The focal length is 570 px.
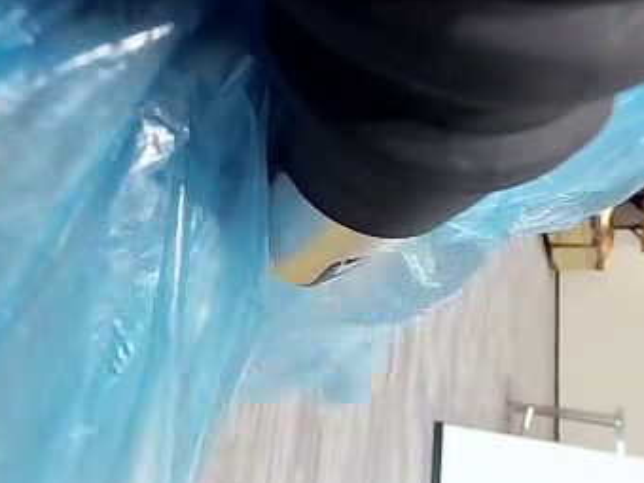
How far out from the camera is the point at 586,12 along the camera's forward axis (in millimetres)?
57

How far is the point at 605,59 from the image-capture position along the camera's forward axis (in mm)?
60

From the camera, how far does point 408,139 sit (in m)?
0.072

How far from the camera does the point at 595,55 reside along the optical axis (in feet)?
0.193

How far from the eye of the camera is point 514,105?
0.064 m

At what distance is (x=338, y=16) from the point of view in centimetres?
6.2

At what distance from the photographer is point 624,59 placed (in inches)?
2.37

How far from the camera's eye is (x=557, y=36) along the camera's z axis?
0.058 m

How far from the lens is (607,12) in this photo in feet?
0.187
